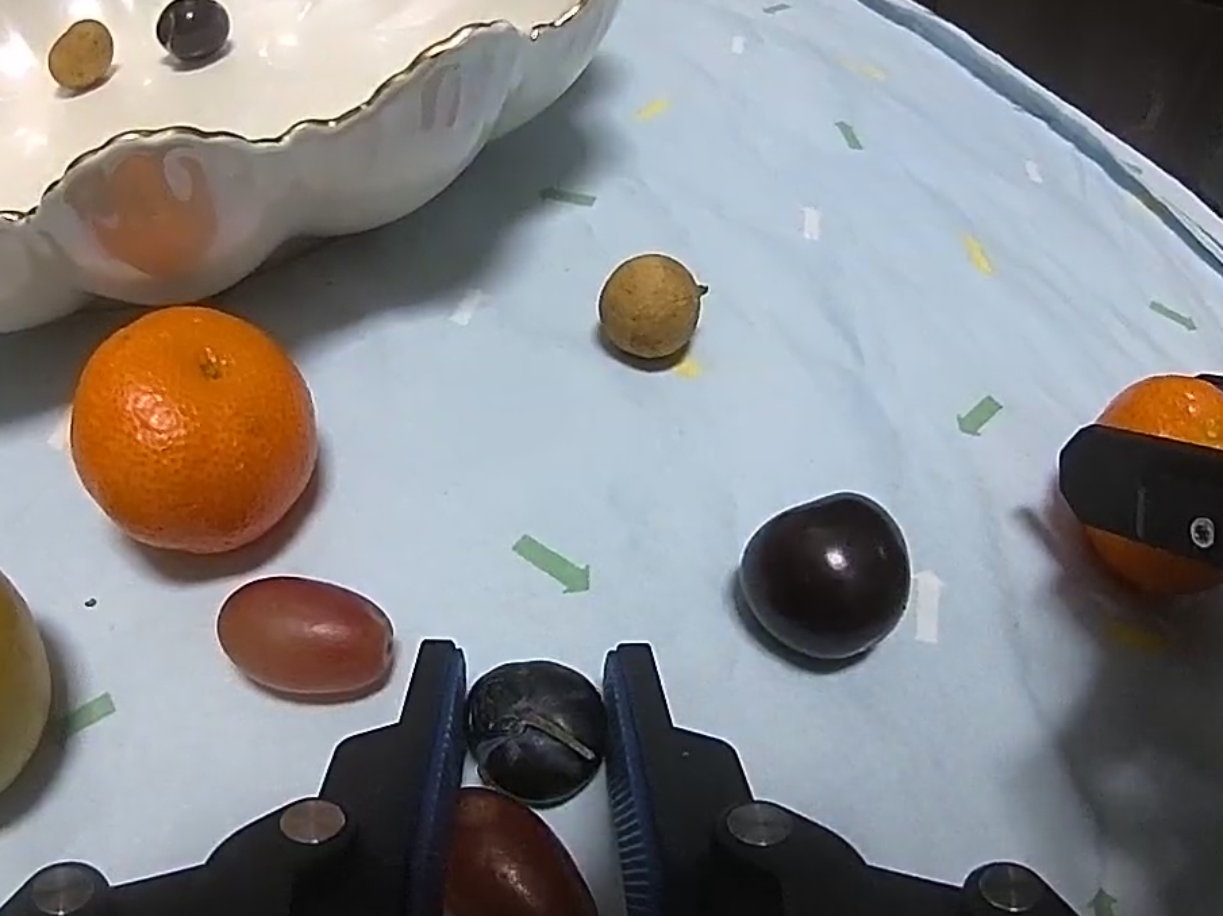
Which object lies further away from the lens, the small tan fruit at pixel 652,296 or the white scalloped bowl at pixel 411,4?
It would be the white scalloped bowl.
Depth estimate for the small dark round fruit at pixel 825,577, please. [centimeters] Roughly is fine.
Around 12 centimeters.
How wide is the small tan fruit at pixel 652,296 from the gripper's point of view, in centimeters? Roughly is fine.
2 centimeters wide.
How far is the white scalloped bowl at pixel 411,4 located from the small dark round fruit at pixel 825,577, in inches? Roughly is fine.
Roughly 10 inches in a straight line.
